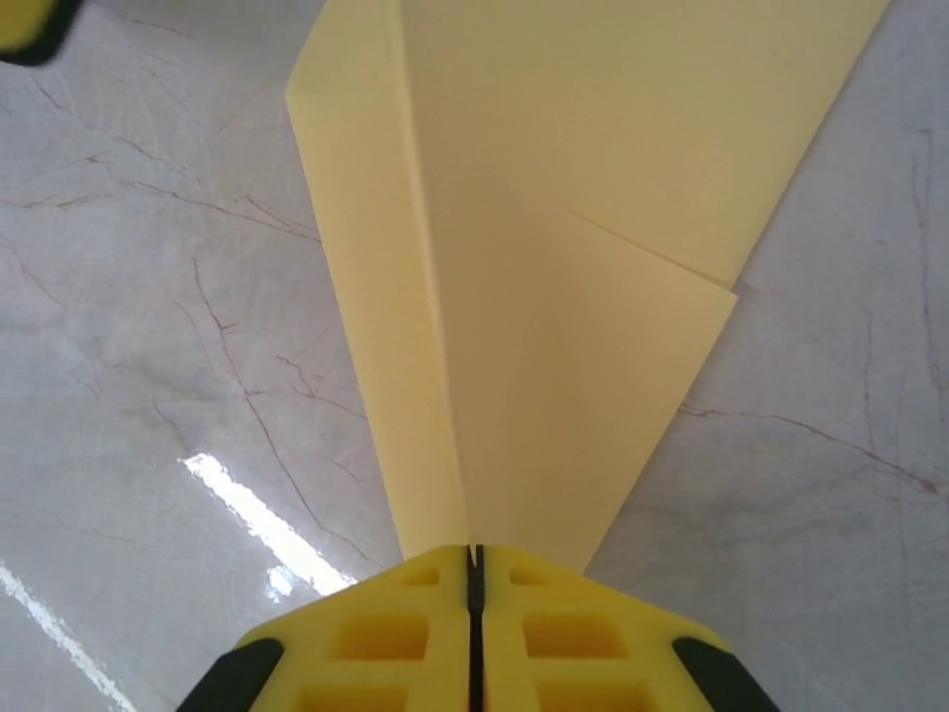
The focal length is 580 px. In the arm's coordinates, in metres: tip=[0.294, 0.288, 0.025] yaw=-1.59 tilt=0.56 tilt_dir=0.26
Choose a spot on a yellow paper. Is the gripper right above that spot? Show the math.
Yellow paper: pixel (544, 178)
Spot straight below the gripper: (489, 555)
Offset right in the picture ~ 0.012 m
Offset up in the picture ~ 0.068 m
Picture right, in the arm's axes = (cos(yaw), sin(yaw)) = (cos(-1.59), sin(-1.59)) = (-0.019, -1.000)
Picture up, in the arm's axes = (-sin(yaw), cos(yaw)) = (1.000, -0.019)
Move = offset right * picture right + offset up * picture up = 0.012 * (-0.019, -1.000) + 0.068 * (1.000, -0.019) = (0.068, -0.013) m
New position = tip + move = (0.294, 0.288) + (0.068, -0.013) = (0.362, 0.275) m
Length of the move = sqrt(0.068**2 + (-0.013)**2) = 0.069 m
Lined up (within 0.02 m)? 0.069 >= 0.02, so no
